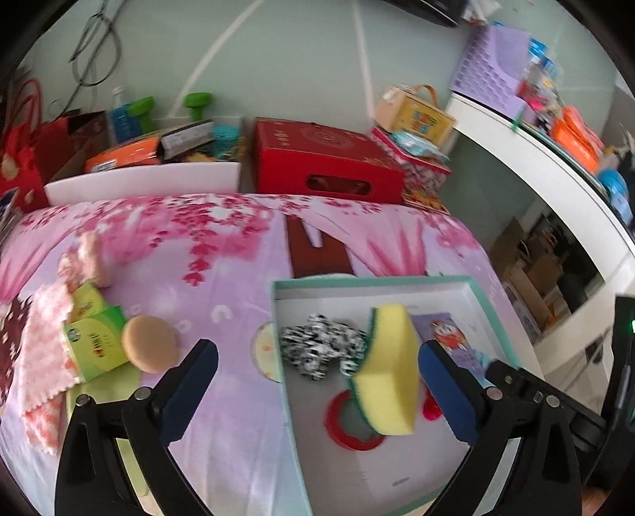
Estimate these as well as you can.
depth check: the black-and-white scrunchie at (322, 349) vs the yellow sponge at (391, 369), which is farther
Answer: the black-and-white scrunchie
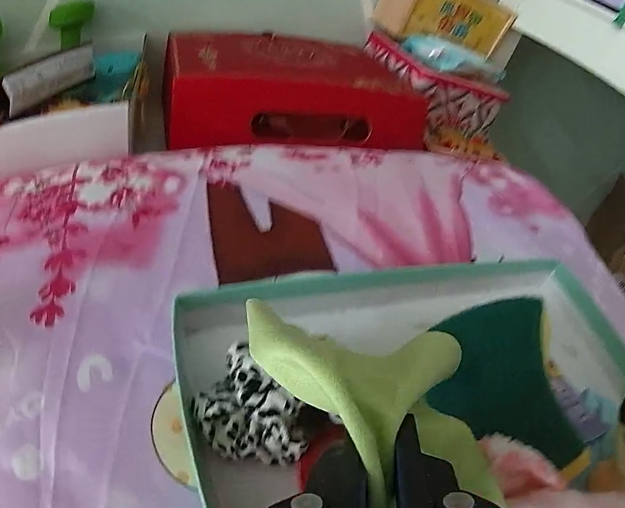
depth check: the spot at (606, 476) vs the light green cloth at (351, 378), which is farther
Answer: the spot at (606, 476)
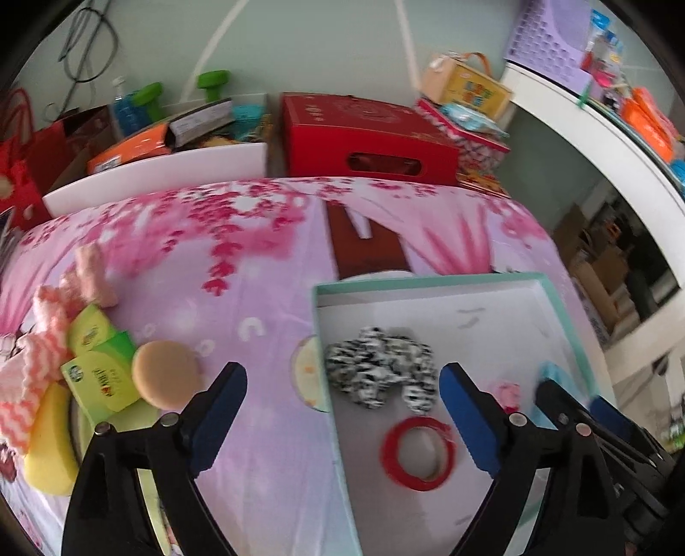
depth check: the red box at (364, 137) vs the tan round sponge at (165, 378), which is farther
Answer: the red box
